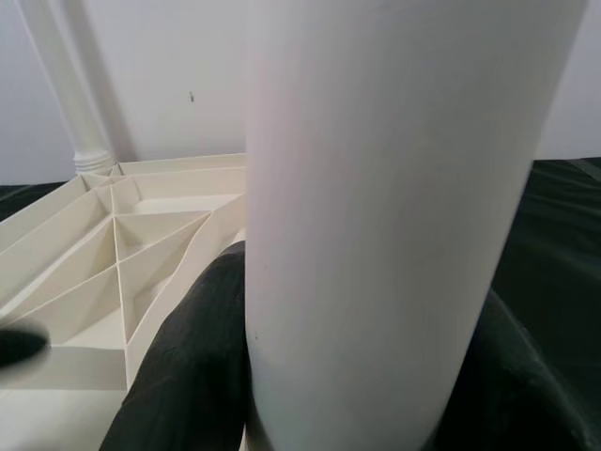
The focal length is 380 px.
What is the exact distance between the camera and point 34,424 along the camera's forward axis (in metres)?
0.20

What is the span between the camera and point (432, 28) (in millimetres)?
47

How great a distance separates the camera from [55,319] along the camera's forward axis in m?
0.25

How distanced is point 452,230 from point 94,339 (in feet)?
0.85

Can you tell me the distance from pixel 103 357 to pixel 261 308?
0.628ft

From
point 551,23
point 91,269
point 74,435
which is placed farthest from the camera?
point 91,269

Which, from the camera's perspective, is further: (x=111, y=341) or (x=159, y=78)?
(x=159, y=78)

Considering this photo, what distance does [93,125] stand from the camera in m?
0.48

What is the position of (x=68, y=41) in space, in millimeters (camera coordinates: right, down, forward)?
(-286, -221, 460)

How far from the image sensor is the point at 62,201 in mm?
440

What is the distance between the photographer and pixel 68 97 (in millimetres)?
464

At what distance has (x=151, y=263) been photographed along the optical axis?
0.965ft

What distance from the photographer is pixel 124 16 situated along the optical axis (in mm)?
436

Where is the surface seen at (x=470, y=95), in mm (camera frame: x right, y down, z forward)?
(23, -17, 50)

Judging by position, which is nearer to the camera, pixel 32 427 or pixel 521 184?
pixel 521 184

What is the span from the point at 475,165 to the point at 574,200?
37.0cm

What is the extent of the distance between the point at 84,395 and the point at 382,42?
23.5 centimetres

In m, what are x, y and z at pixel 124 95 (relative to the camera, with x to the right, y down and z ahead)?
(-0.224, -0.161, 0.478)

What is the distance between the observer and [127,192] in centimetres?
46.0

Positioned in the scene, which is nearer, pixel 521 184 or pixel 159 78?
pixel 521 184

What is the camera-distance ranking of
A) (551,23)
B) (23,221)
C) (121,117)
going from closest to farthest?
(551,23) < (23,221) < (121,117)

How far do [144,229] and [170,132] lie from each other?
0.615ft

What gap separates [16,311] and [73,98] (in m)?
0.30
